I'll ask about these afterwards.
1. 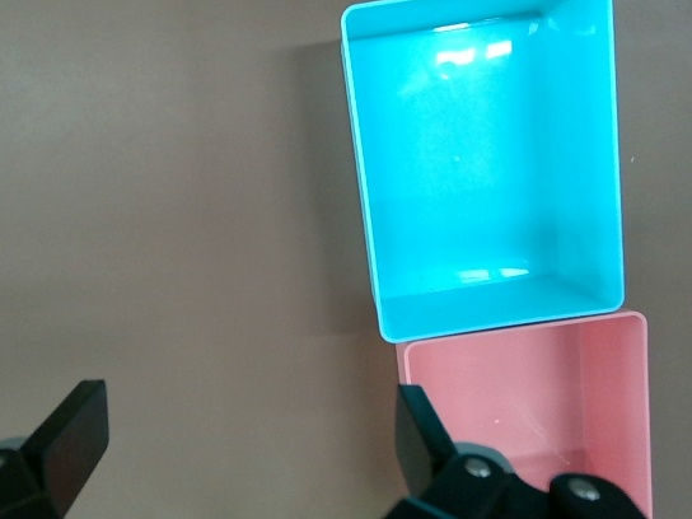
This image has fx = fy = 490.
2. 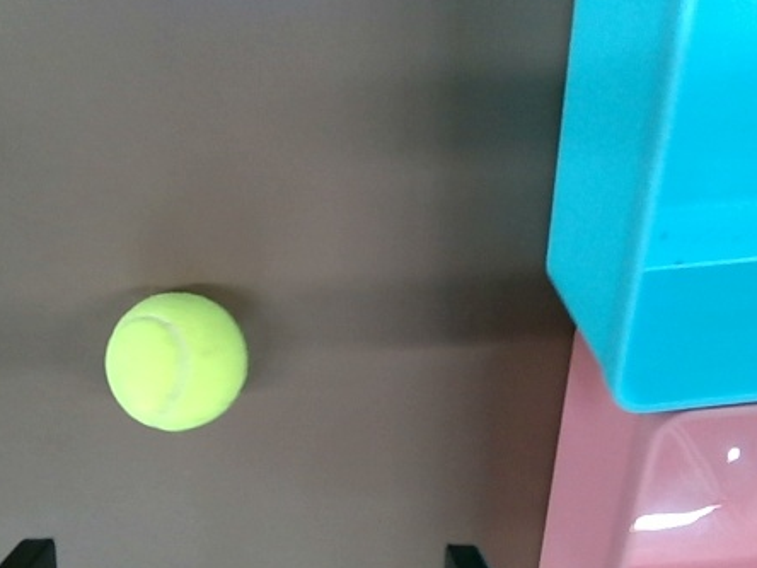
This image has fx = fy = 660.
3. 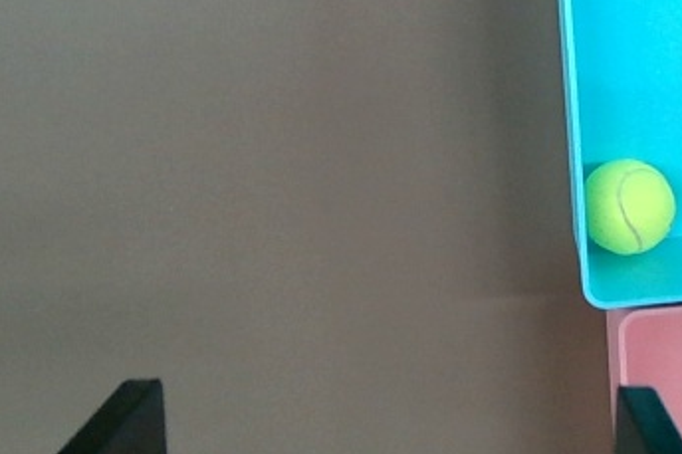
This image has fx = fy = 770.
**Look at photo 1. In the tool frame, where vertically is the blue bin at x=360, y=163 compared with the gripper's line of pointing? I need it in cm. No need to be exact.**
up 7 cm

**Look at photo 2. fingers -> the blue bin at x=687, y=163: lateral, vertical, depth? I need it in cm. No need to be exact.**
right 21 cm; up 12 cm; forward 18 cm

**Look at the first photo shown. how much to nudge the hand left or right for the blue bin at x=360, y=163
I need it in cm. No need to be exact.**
right 8 cm

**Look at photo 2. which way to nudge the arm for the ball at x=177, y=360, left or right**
left

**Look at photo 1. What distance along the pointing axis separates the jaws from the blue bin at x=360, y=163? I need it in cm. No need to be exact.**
31 cm

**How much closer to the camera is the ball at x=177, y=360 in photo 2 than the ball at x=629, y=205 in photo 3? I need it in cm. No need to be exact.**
21 cm

